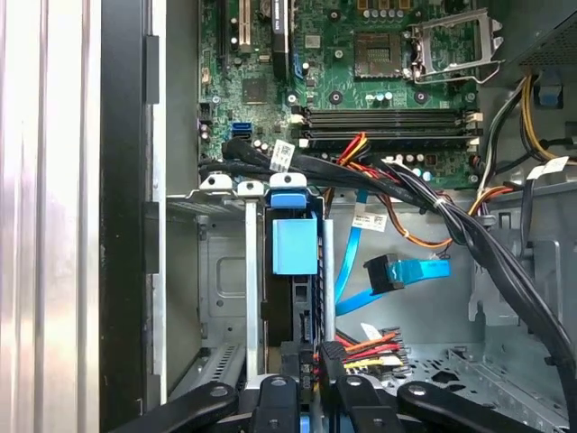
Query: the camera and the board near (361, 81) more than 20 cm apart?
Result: yes
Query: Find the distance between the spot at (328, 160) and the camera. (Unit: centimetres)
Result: Depth: 30.8 cm.
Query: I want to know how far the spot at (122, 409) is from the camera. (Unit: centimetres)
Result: It's about 15.1 cm away.
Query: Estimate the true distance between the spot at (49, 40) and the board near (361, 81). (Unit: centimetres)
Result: Somewhere around 29.8 cm.
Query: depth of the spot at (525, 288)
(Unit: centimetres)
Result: 20.7 cm or so.
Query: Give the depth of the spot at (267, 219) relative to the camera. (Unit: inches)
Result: It's about 6.9 in away.
